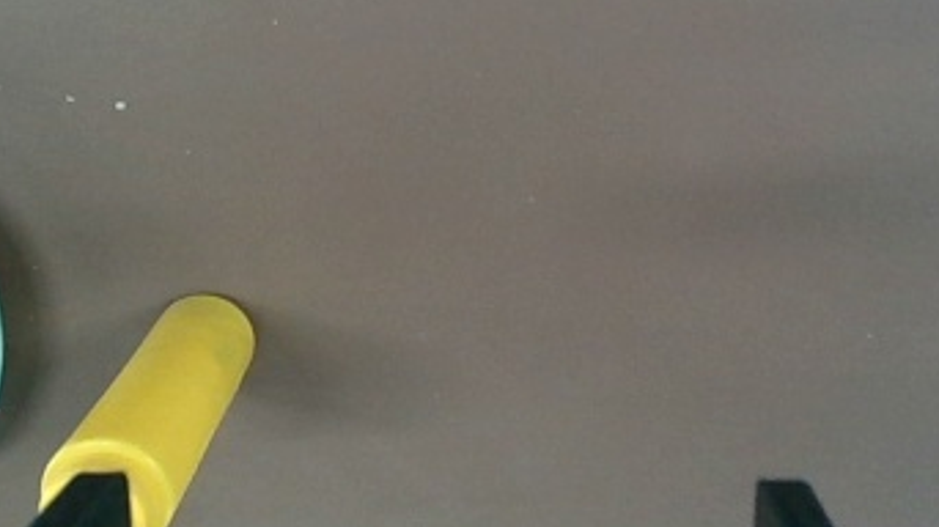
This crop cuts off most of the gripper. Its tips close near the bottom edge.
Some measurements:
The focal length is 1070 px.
1. fingertips—the yellow squeeze bottle distance? Round it.
Roughly 0.28 meters
